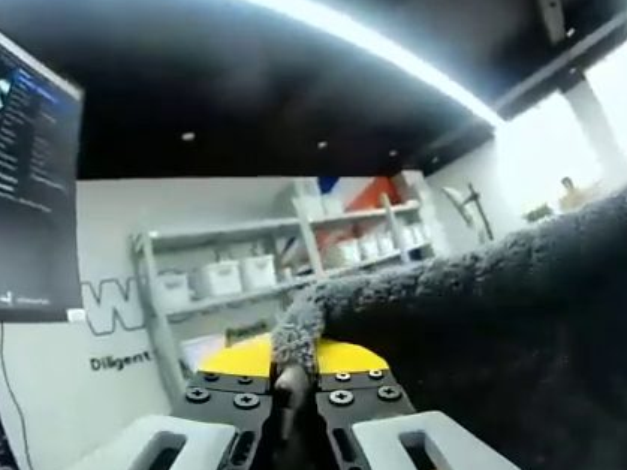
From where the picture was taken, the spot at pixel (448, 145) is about 198.6 in away.
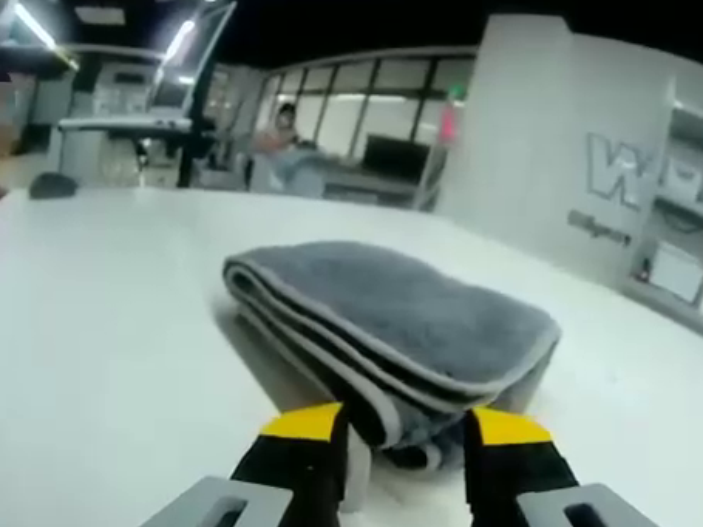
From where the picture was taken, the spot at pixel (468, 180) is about 101.3 in away.
